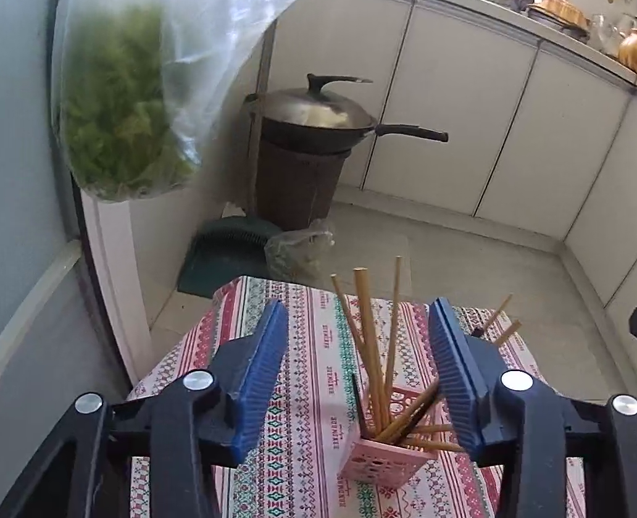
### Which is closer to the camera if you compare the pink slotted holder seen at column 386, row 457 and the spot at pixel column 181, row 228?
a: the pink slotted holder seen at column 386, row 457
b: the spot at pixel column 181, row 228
a

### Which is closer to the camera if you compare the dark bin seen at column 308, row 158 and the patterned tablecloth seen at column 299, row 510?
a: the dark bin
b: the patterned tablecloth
b

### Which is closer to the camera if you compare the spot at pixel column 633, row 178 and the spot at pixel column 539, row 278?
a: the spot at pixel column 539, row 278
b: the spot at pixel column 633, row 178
b

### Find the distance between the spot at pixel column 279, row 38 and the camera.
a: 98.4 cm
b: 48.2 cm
a

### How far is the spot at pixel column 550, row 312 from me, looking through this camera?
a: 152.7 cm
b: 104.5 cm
b

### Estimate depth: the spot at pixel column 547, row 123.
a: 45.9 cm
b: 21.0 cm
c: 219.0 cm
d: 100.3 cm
d

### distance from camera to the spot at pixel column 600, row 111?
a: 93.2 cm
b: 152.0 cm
a

